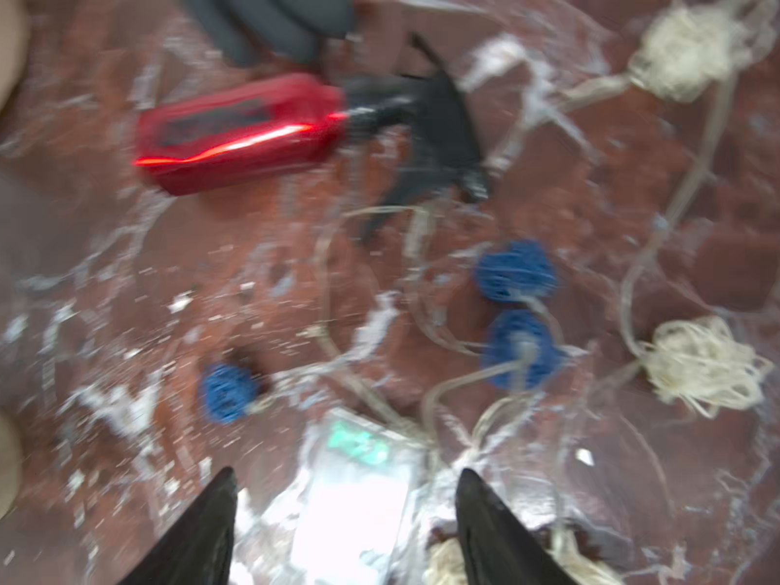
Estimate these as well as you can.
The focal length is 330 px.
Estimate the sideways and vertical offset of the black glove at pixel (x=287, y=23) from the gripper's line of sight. 3.5 centimeters left and 13.5 centimeters up.
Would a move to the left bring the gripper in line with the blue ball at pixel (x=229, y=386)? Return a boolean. True
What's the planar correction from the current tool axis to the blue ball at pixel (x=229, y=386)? 6.7 centimeters left and 4.0 centimeters down.
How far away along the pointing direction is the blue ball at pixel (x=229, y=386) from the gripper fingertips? About 8.3 centimeters.
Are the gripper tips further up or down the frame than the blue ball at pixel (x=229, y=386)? Down.
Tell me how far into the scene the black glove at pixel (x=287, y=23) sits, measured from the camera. About 19.5 centimeters.
